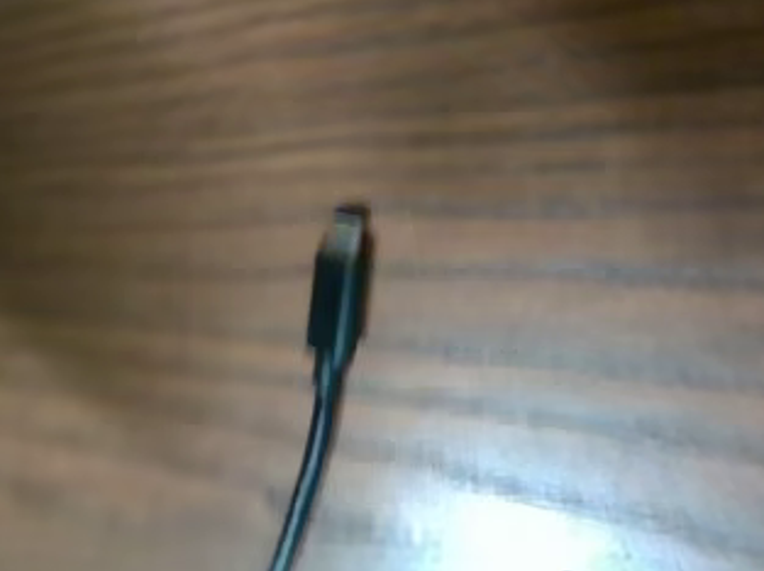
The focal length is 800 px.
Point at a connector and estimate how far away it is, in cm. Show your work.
Position in the image: (345, 259)
Edge pixels: (331, 367), (350, 207)
Size in pixels = √((350 − 331)² + (367 − 207)²) = 161 px
True size ≈ 3.4 cm
Distance = focal length × true size / size in pixels = 800 × 3.4 / 161 = 16.9 cm
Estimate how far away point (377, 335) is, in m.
0.17
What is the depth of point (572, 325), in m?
0.16
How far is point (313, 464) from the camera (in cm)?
18.6
